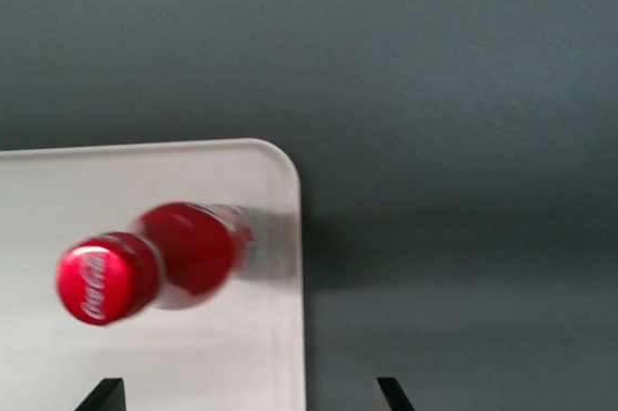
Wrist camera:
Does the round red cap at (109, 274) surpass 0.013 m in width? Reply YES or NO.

YES

